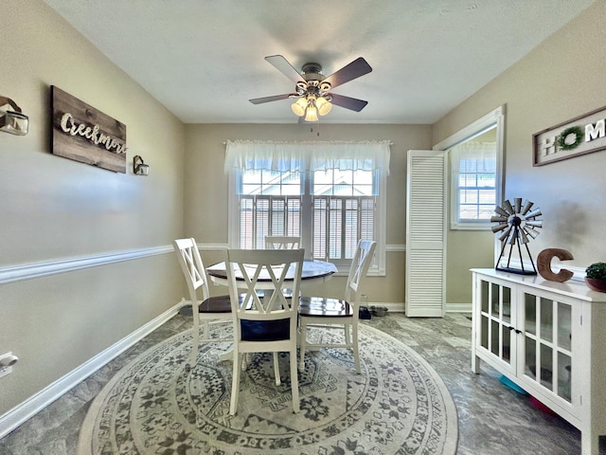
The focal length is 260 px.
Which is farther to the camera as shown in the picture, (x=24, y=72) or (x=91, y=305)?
(x=91, y=305)

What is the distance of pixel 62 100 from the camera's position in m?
1.73

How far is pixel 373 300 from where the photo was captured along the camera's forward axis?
3.55 metres

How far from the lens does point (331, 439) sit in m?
1.39

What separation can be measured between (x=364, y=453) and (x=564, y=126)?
7.74ft

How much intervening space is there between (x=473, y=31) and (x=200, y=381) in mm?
3211

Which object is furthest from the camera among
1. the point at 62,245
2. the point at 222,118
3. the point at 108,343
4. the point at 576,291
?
the point at 222,118

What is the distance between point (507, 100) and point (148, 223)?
3.68 m

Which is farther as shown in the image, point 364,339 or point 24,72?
point 364,339

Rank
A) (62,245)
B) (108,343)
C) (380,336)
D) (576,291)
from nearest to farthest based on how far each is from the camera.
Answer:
1. (576,291)
2. (62,245)
3. (108,343)
4. (380,336)

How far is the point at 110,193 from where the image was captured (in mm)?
2256

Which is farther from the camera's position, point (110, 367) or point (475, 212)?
point (475, 212)

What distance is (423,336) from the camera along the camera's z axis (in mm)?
2717

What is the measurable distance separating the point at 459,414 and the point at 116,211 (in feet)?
10.1

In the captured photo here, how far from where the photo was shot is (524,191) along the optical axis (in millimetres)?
2045

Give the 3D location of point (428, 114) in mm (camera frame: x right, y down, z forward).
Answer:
(1582, -1427, 3234)

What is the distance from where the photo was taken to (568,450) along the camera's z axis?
133 centimetres

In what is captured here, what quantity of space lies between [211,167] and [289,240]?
160cm

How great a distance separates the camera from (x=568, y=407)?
1.31 m

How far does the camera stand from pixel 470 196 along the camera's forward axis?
3.58 m

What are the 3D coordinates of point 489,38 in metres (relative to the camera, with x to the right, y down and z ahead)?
(1.38, -1.40, 1.90)

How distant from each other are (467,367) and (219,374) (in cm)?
202

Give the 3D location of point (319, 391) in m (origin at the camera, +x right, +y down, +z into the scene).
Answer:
(0.12, 1.14, 1.78)
